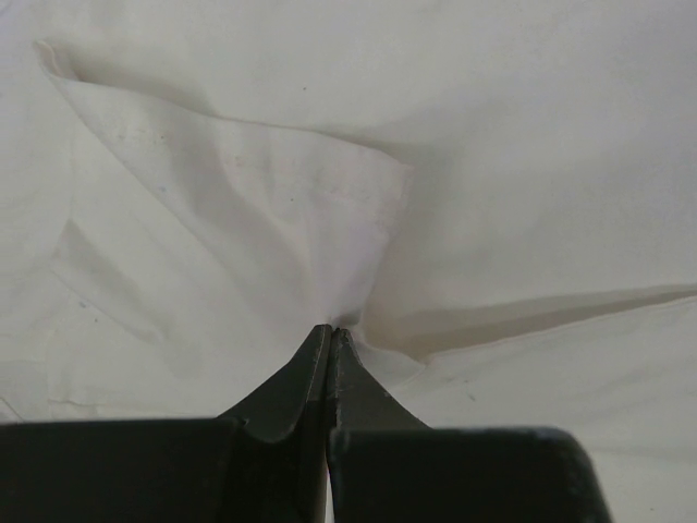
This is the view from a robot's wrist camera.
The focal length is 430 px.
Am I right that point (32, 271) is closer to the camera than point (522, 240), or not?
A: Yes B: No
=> B: No
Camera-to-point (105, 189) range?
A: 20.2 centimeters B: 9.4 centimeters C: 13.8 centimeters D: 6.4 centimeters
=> A: 20.2 centimeters
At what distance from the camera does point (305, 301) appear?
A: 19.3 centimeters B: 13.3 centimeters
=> A: 19.3 centimeters
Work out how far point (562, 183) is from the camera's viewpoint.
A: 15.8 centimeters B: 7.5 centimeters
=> A: 15.8 centimeters
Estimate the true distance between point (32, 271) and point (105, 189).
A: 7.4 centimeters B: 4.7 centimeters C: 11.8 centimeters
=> A: 7.4 centimeters
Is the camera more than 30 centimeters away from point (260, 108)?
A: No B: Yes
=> A: No
